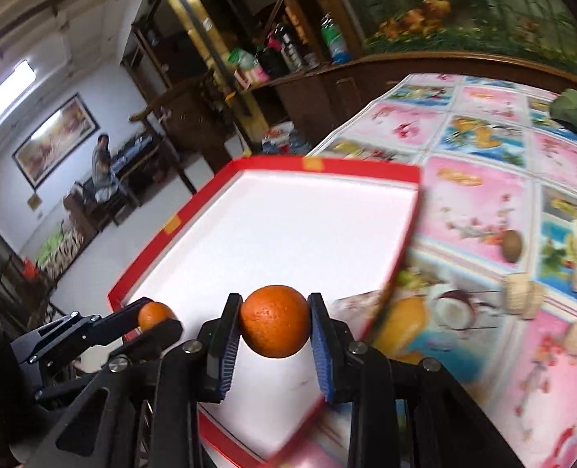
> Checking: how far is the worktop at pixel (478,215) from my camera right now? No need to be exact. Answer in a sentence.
I'd say 0.17 meters.
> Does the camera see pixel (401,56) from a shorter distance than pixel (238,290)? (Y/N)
N
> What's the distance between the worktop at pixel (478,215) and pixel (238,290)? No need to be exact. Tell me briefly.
Close to 0.22 meters.
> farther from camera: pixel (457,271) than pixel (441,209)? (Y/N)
N
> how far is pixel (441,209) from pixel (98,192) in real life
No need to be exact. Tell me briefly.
Estimated: 3.90 meters.
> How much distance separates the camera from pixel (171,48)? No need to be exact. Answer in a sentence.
It's 2.53 meters away.
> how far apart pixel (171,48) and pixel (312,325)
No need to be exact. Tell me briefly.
~4.00 meters
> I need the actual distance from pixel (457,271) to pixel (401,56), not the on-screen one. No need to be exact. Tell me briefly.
Close to 1.26 meters.
